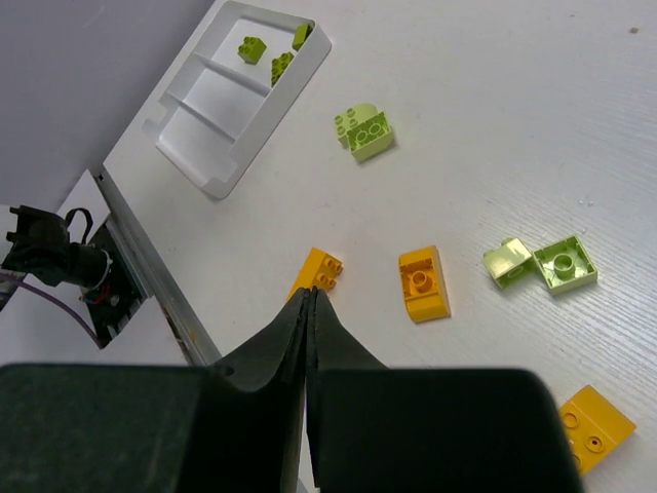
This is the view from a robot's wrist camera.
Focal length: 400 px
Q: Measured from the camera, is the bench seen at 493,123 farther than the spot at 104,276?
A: No
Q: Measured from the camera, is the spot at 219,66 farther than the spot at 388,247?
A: Yes
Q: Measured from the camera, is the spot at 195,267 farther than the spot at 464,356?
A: Yes
